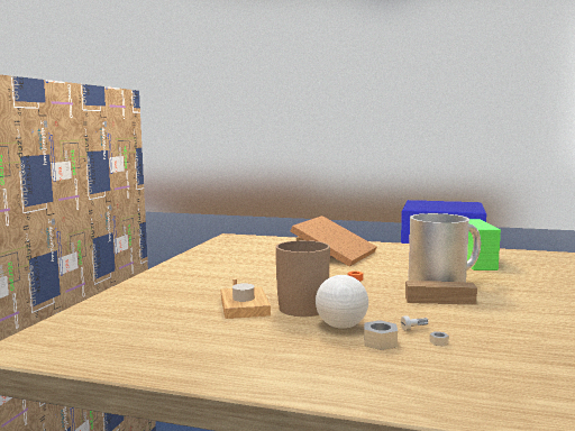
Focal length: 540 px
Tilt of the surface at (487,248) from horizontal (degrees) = 90
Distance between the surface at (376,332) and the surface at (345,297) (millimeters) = 50
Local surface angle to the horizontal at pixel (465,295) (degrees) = 90
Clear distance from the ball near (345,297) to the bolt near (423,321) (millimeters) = 37
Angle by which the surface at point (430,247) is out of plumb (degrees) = 0
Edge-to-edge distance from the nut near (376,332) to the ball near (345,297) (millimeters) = 12
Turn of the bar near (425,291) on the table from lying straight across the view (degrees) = 6
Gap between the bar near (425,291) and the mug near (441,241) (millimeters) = 5
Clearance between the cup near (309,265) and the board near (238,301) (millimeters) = 12
